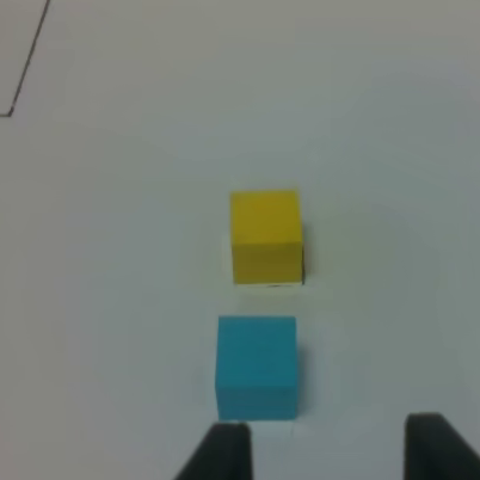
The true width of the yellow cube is 1.6 inches.
